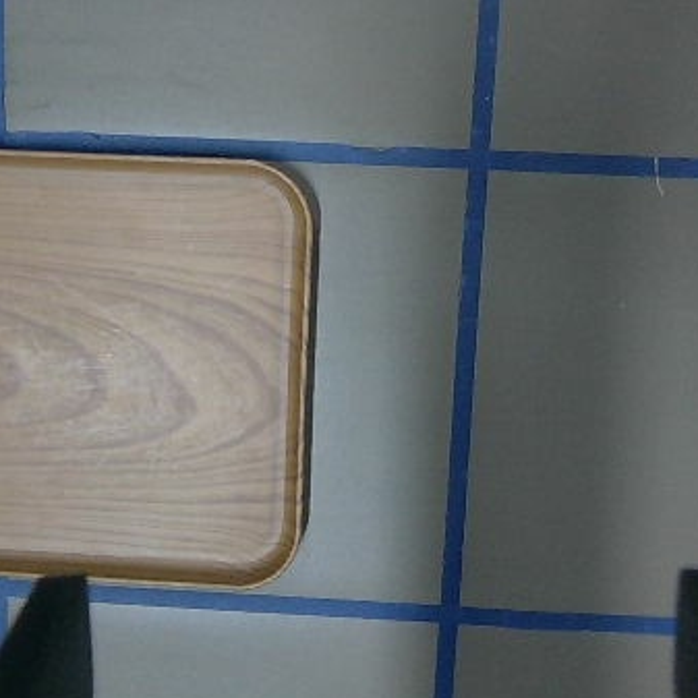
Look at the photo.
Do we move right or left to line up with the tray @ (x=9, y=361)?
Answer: left
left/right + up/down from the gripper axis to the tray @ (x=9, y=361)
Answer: left by 6.5 in, then down by 1.5 in
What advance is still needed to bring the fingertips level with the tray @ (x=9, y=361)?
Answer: around 13.3 in
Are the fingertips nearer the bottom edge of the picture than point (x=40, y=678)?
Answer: no
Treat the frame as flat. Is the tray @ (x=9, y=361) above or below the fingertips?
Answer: above
